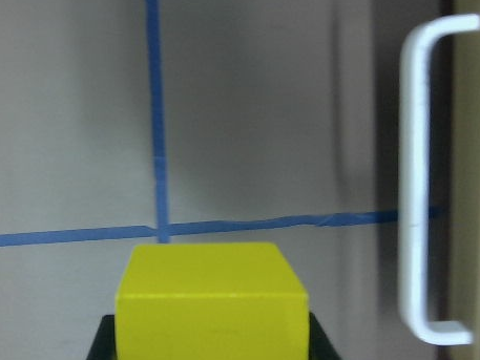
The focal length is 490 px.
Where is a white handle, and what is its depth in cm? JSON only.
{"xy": [415, 55], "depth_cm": 23.2}
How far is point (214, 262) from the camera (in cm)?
15.4
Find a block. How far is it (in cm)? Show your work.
Pixel: (212, 317)
Endpoints: (116, 329), (308, 329)
Size in pixels = 308 − 116 = 192 px
True size ≈ 5.3 cm
Distance = focal length × true size ÷ size in pixels = 490 × 5.3 ÷ 192 = 13.5 cm
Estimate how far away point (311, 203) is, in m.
0.397
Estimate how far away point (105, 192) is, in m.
0.390
